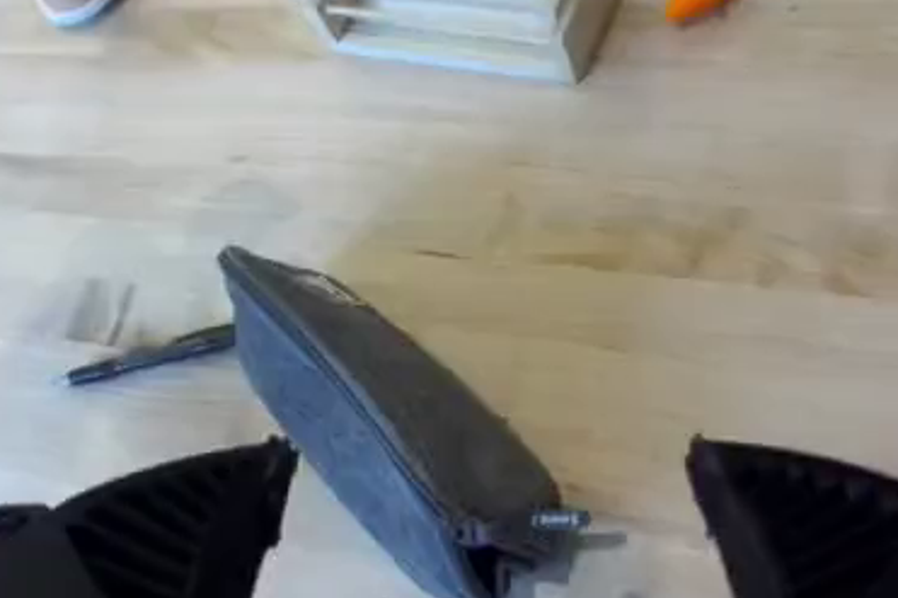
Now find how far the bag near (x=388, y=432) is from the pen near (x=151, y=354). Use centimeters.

My estimate is 24.4 cm.

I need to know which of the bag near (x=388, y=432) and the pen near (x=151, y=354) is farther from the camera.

That would be the pen.

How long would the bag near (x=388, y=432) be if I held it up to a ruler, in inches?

Best guess, 9.1 in.

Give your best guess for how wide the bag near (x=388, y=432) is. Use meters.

Somewhere near 0.087 m.

